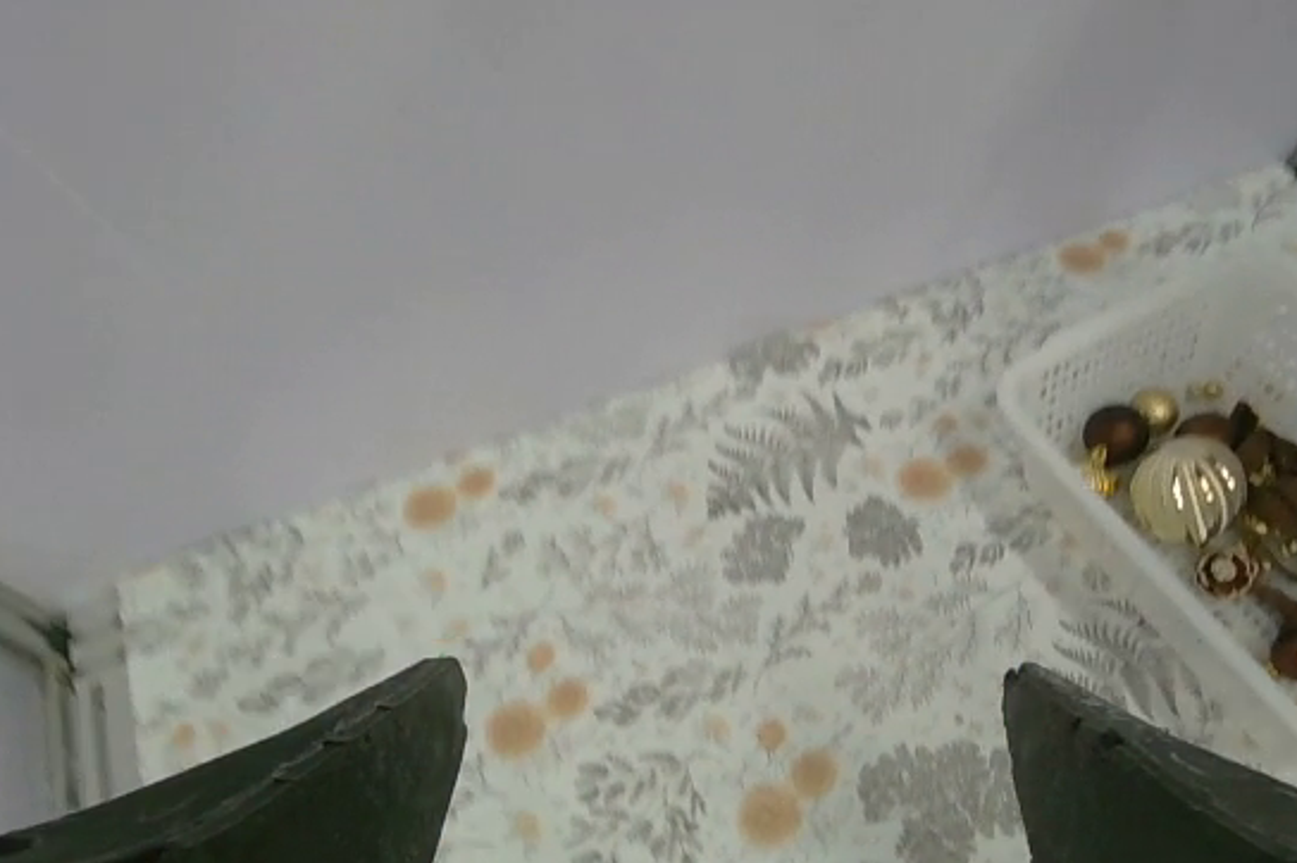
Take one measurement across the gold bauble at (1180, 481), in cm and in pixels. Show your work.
True size ~ 7.2 cm
Edges: (1151, 452), (1227, 528)
Apparent size = sqrt((1227 - 1151)**2 + (528 - 452)**2) = 107 px
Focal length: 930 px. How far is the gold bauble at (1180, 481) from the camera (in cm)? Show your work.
Depth = focal length * true size / apparent size = 930 * 7.2 / 107 = 62.6 cm
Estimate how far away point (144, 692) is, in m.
0.657
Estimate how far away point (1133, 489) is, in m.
0.663
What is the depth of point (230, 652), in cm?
67.1
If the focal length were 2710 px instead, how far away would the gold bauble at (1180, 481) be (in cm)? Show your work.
Depth = focal length * true size / apparent size = 2710 * 7.2 / 107 = 182.4 cm
